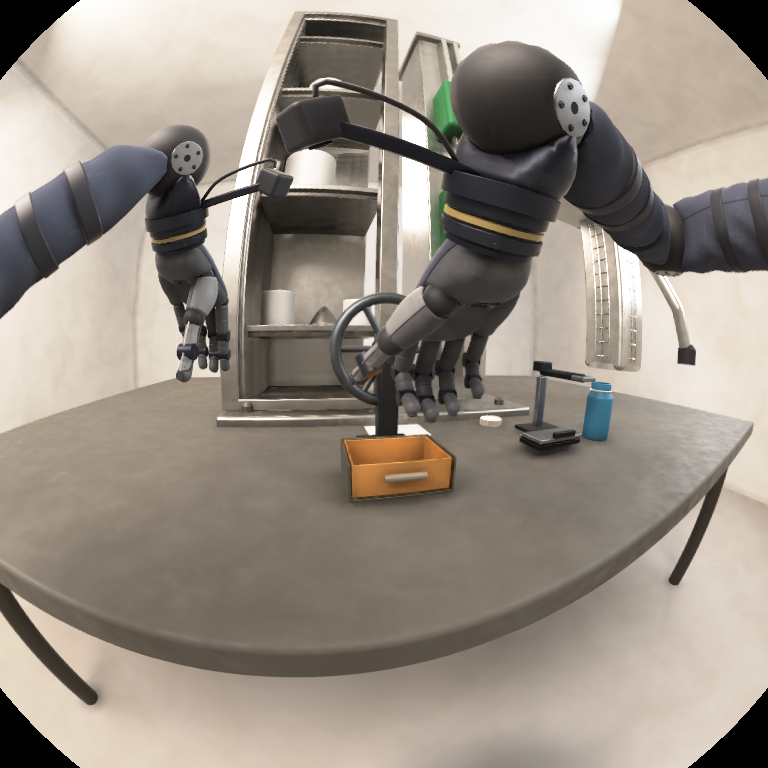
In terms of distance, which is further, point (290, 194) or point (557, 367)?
point (557, 367)

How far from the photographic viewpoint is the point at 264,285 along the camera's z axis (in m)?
0.909

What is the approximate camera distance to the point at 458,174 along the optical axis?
0.112 metres

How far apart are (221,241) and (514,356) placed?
4.078m

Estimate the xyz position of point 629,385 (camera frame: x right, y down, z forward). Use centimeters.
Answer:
(254.8, 1.6, 232.3)

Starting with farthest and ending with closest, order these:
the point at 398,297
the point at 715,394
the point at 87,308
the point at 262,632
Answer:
the point at 87,308
the point at 715,394
the point at 398,297
the point at 262,632

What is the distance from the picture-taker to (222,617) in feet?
0.466

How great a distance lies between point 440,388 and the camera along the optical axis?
0.261m

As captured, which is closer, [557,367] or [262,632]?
[262,632]

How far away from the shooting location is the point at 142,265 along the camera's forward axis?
2595 millimetres

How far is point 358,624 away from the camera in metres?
0.157

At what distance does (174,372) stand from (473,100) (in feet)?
12.399

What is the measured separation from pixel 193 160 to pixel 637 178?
33.1cm

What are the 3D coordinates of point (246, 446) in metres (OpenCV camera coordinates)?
(-0.258, 0.117, 0.505)

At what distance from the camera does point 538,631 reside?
680 millimetres

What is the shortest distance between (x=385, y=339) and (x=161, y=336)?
12.332 ft

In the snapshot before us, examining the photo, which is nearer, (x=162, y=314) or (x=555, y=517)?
(x=555, y=517)

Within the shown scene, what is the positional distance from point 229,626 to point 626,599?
4.670 ft

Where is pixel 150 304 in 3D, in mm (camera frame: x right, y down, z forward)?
(-2830, -964, 2704)

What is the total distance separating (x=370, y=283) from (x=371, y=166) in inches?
56.20

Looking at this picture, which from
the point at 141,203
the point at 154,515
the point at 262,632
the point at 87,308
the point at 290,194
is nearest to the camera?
the point at 262,632

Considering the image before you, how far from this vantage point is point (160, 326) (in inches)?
109.35

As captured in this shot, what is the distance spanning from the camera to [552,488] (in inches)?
13.81
